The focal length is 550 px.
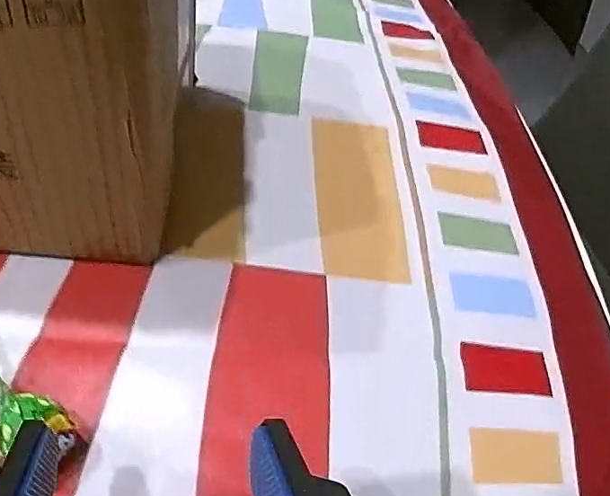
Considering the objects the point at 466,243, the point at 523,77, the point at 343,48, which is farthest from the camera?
the point at 523,77

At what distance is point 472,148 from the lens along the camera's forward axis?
309 millimetres

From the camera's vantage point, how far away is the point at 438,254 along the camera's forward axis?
0.247 m

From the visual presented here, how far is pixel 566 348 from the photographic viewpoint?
222 millimetres

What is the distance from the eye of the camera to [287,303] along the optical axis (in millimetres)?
216

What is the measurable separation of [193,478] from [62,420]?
0.046 metres

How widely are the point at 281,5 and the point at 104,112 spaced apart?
0.303 meters

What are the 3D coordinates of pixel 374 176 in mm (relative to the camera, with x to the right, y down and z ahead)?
(36, -36, 277)

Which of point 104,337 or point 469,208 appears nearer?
point 104,337

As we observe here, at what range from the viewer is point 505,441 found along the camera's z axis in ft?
0.619

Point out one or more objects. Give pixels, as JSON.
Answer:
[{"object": "green-wrapped lollipop", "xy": [24, 412]}]

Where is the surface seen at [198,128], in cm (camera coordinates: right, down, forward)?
(-5.5, -6.4, 28.5)

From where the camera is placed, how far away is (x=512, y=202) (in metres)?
0.282

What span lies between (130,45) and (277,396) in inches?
4.86

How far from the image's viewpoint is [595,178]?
2.056ft

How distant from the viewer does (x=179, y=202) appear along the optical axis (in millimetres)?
245

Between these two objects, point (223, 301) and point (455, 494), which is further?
point (223, 301)

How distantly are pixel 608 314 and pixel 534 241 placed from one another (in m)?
0.053
